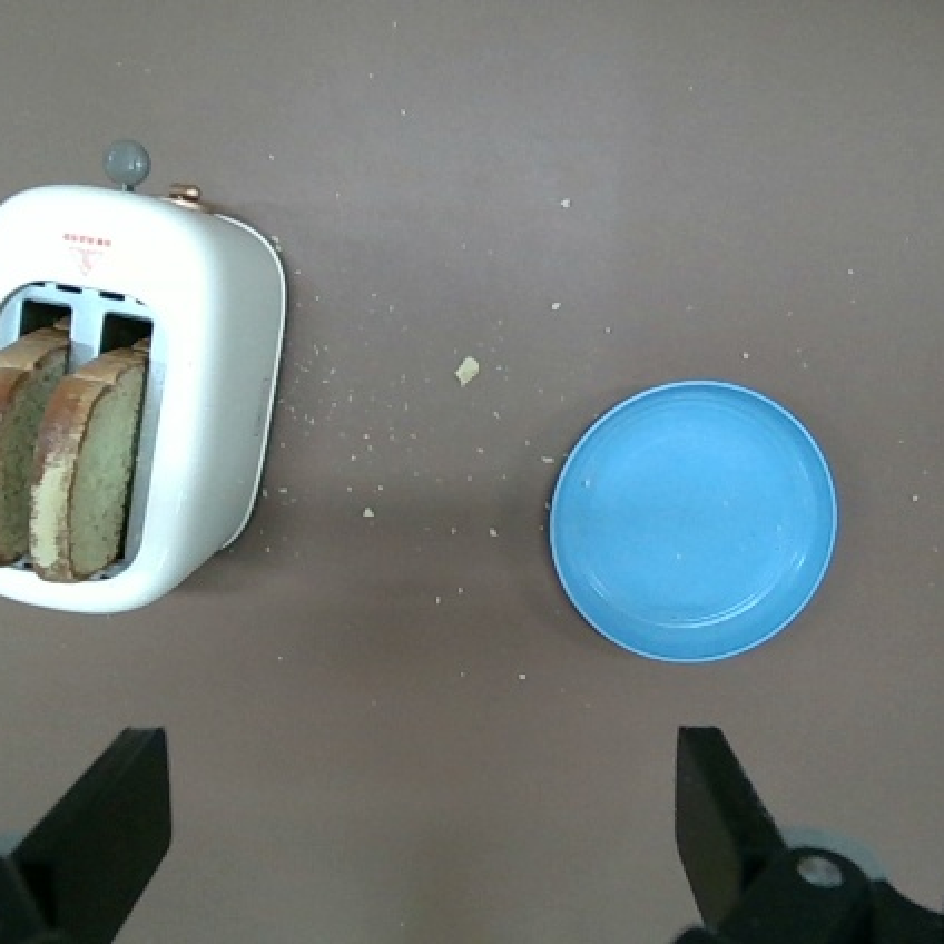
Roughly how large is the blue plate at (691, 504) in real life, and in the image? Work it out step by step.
Physical size ≈ 19.9 cm
Edges: (551, 520), (836, 520)
Size in the image = 836 - 551 = 285 px
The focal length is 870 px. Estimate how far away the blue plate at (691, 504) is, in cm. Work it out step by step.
Depth = focal length × physical size / size in the image = 870 × 19.9 / 285 = 60.7 cm
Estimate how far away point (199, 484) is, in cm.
46.0
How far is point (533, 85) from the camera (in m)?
0.58
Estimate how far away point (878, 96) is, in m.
0.58
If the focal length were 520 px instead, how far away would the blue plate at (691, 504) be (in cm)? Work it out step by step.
Depth = focal length × physical size / size in the image = 520 × 19.9 / 285 = 36.3 cm
